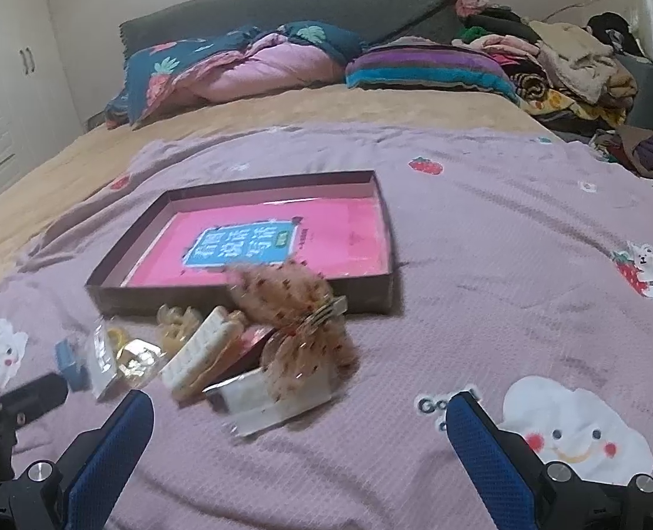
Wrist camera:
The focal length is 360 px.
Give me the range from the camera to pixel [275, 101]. 116.0 centimetres
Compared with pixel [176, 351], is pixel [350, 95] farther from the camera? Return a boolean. True
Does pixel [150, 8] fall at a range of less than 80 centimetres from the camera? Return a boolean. False
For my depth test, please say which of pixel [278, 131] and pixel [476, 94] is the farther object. Pixel [476, 94]
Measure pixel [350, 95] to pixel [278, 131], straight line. 48.2 centimetres
